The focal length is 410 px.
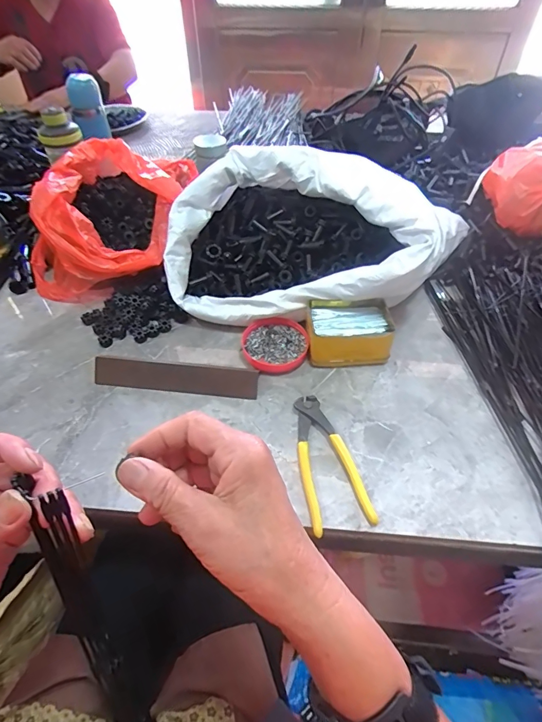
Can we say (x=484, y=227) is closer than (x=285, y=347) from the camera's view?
No

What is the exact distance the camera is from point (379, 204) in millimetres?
547

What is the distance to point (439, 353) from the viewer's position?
57.5cm

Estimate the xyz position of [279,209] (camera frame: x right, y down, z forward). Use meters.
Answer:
(0.014, -0.248, 0.669)

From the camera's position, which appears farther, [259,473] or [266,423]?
[266,423]

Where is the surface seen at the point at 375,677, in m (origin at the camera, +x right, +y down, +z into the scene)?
(0.052, 0.159, 0.205)

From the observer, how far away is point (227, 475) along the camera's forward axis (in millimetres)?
231

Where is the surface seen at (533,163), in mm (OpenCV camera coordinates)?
(398, -300, 621)

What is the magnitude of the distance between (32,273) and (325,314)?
485 millimetres

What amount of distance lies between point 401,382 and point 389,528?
0.651 ft

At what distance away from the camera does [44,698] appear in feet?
1.482

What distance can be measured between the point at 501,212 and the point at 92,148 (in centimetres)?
70.7

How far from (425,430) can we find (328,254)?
28.7cm

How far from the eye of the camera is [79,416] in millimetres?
513

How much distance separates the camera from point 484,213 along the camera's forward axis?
718 millimetres

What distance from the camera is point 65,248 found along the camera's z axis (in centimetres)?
61.3

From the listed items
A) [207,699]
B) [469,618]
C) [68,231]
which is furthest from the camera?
[469,618]

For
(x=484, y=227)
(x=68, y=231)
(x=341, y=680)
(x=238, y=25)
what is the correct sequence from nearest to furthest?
(x=341, y=680)
(x=68, y=231)
(x=484, y=227)
(x=238, y=25)

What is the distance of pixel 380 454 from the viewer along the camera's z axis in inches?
18.63

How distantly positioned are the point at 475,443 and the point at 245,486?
1.191ft

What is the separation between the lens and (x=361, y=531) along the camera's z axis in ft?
1.361

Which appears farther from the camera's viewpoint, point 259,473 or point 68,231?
point 68,231

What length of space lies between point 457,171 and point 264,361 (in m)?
0.532
